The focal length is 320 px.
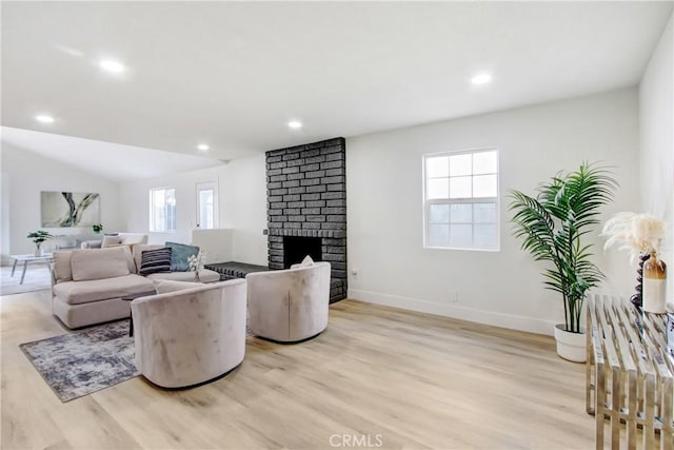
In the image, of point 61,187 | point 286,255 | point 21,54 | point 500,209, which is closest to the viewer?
point 21,54

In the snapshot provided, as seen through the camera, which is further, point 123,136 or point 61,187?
point 61,187

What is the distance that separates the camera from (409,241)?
163 inches

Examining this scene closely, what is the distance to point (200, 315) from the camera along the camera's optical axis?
7.55ft

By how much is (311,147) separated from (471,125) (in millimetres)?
2320

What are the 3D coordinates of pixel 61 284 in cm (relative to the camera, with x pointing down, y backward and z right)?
(70, -386, -328)

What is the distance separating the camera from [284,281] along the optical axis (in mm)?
3088

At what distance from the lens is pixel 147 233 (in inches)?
353

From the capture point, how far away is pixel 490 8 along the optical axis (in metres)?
1.75

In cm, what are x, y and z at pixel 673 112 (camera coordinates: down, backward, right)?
(-65, -188, 195)

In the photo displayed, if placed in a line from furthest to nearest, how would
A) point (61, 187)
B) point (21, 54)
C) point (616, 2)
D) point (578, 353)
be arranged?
point (61, 187)
point (578, 353)
point (21, 54)
point (616, 2)

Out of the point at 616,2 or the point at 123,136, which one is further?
the point at 123,136

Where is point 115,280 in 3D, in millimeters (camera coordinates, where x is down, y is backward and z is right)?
(688, -3994, -2734)

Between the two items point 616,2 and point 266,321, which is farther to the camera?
point 266,321

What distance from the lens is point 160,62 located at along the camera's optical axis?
2332 mm

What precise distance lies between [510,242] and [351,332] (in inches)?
76.4

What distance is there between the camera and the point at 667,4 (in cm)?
175

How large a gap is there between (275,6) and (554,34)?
1.70m

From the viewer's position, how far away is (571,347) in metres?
2.68

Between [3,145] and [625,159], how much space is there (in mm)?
12072

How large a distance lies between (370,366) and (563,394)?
1.35m

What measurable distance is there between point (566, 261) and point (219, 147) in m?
4.84

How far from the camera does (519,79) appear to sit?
105 inches
